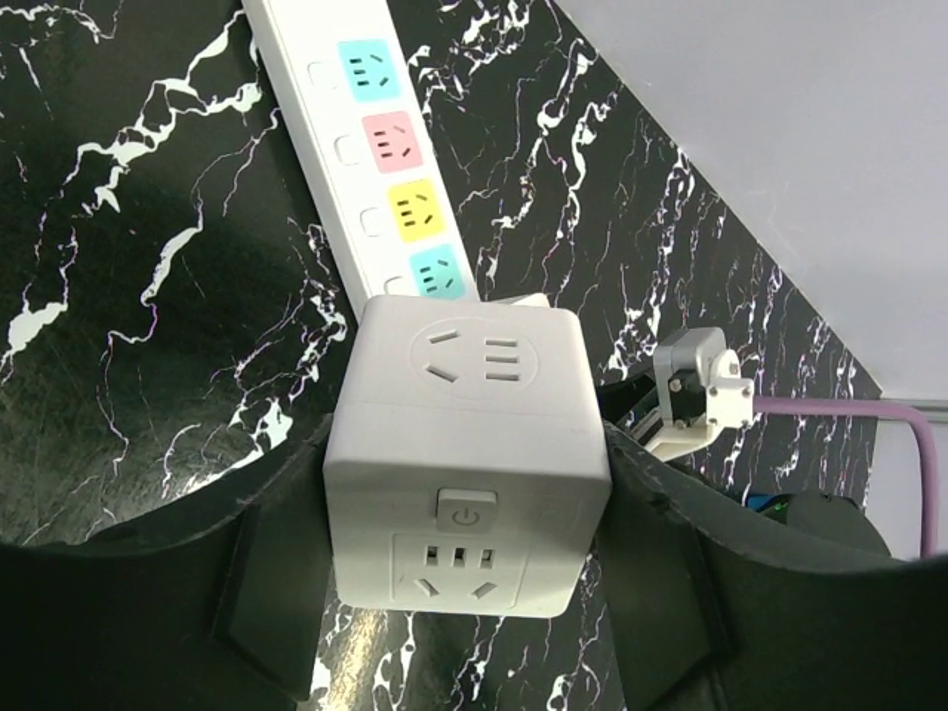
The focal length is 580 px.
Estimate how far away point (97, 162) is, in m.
0.277
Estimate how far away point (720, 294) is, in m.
0.618
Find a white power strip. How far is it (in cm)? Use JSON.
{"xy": [334, 59], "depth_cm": 32.2}
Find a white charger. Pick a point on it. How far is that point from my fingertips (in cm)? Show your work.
Where the fingertips would meet: pixel (468, 436), depth ≈ 14.9 cm
White charger: pixel (465, 467), depth ≈ 11.4 cm
Forward = object depth − fingertip depth = 11.4 − 14.9 = -3.5 cm
Right of the fingertips ≈ 0.0 cm
Down from the fingertips ≈ 0.2 cm
Total distance = √(forward² + right² + down²) = √((-3.5)² + 0.0² + 0.2²) = 3.5 cm
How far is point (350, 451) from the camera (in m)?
0.115
